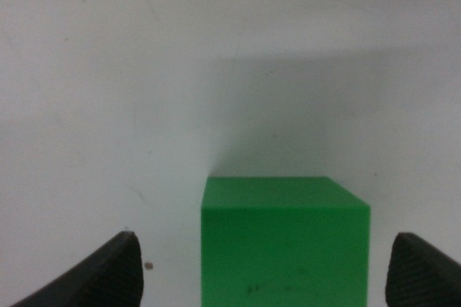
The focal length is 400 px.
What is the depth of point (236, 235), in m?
0.119
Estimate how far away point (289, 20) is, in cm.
15.7
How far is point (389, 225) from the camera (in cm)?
17.0
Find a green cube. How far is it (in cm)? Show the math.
Position in the image: (287, 224)
Edges: (202, 248), (368, 248)
Span in pixels = 368 − 202 = 166 px
Real span ≈ 5.3 cm
Depth = focal length × real span ÷ span in pixels = 400 × 5.3 ÷ 166 = 12.8 cm
